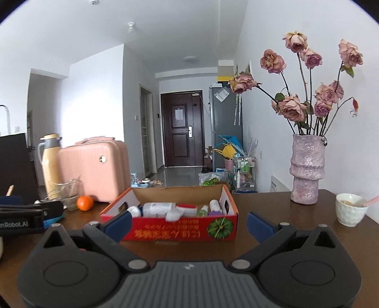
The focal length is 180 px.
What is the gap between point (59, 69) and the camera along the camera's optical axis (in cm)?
234.0

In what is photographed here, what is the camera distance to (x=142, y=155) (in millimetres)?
3652

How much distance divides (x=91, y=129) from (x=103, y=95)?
2.196ft

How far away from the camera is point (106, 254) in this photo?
0.198ft

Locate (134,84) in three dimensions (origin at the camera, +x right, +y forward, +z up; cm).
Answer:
(-110.6, 305.2, 171.0)

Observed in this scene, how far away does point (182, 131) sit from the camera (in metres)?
4.867

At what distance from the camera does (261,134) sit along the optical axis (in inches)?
72.04

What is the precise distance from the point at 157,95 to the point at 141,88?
101.7 cm

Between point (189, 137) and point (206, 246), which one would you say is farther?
point (189, 137)

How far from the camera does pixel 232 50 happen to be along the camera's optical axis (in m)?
2.771

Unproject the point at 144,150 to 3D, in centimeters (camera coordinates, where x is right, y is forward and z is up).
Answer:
(-103.4, 395.1, 46.6)

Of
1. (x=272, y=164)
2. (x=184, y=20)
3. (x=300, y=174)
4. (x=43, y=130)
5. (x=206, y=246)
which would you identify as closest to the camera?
(x=206, y=246)

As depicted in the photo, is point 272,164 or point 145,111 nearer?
point 272,164

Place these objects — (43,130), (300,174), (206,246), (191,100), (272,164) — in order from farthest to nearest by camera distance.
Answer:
(191,100)
(43,130)
(272,164)
(300,174)
(206,246)

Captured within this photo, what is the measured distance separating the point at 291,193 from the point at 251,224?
1.920ft

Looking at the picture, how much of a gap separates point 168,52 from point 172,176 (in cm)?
282.5

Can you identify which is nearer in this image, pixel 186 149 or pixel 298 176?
pixel 298 176

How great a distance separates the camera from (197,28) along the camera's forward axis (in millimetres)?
2149

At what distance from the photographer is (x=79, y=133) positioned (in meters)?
2.873

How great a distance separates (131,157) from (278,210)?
2975 mm

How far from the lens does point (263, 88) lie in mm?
1576

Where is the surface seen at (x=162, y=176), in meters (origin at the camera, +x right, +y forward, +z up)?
(-0.658, 4.197, -0.120)

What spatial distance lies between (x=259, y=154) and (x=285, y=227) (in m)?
2.071
